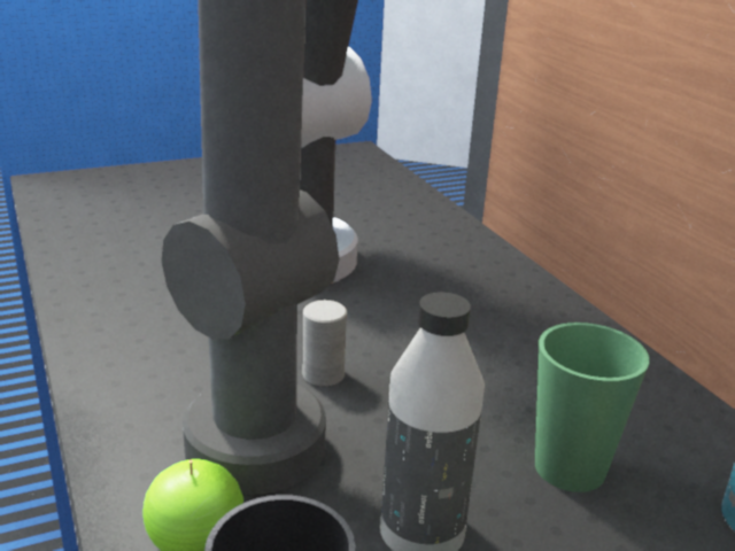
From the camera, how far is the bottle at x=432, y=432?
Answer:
49.7 centimeters
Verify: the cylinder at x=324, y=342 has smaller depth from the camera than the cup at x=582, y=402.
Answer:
nope
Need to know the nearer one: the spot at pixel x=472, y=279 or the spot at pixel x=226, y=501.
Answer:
the spot at pixel x=226, y=501
